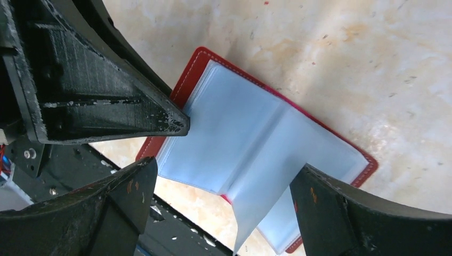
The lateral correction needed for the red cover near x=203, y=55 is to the left.
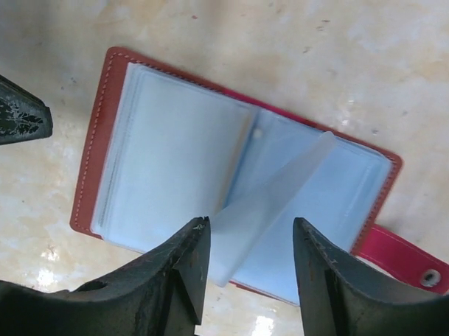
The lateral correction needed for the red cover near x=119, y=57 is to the left.
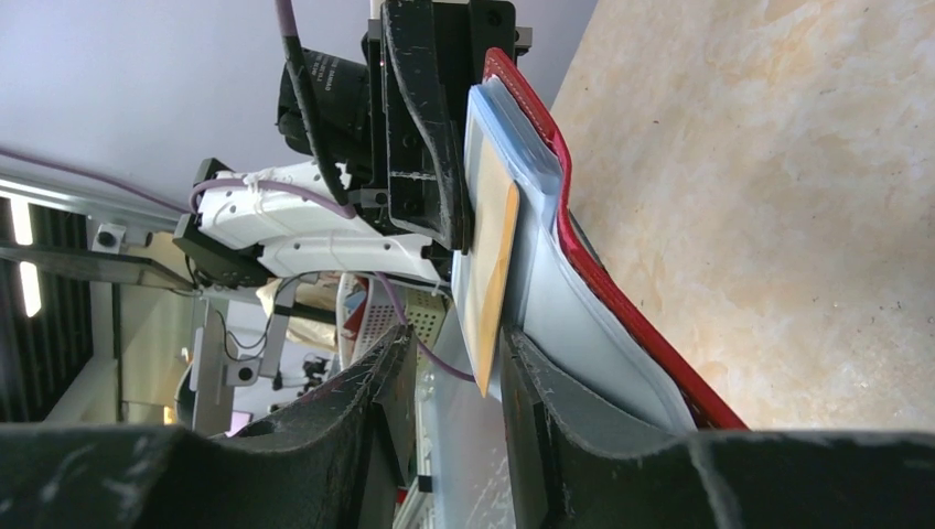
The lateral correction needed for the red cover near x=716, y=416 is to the right.
